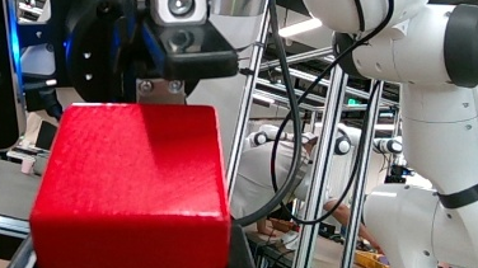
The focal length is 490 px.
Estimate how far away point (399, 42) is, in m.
0.61
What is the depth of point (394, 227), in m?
0.79
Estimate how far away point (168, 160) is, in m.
0.13
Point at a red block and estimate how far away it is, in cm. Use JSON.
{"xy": [129, 220], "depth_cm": 11.6}
